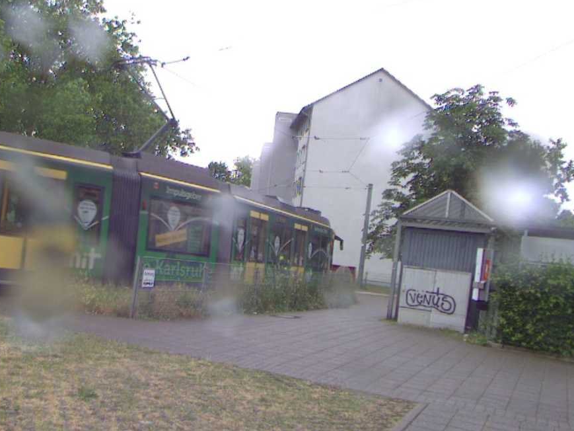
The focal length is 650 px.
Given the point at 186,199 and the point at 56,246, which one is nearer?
the point at 56,246

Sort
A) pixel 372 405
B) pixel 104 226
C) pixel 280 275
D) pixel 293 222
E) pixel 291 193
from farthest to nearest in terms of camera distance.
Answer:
pixel 291 193
pixel 293 222
pixel 280 275
pixel 104 226
pixel 372 405

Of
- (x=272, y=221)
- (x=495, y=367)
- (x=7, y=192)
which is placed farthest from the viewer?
(x=272, y=221)

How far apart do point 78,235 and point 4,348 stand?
6.58 meters

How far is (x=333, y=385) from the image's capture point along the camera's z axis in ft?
25.4

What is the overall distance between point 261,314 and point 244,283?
915 mm

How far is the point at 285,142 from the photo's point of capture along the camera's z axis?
213 feet

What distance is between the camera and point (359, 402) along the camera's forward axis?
6962 millimetres

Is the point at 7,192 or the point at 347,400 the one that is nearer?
the point at 347,400

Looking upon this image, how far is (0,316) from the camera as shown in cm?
954

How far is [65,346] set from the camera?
7.81 metres

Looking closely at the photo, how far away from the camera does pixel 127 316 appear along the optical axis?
11529 mm

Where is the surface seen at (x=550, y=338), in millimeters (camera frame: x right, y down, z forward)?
(4806, 2227, 12906)

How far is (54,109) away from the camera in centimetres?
3703

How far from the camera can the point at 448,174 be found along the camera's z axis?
139 ft

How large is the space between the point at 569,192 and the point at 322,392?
6947 cm

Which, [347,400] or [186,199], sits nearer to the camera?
[347,400]

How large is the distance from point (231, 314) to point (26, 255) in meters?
4.63

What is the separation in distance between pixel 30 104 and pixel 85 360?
4061 cm

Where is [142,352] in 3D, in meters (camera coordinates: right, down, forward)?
(-1.87, 1.70, 8.19)

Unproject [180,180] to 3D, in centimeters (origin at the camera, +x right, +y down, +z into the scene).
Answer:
(-268, -86, 1621)

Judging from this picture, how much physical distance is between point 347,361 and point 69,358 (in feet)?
13.7

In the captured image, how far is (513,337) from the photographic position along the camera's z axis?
13107 mm
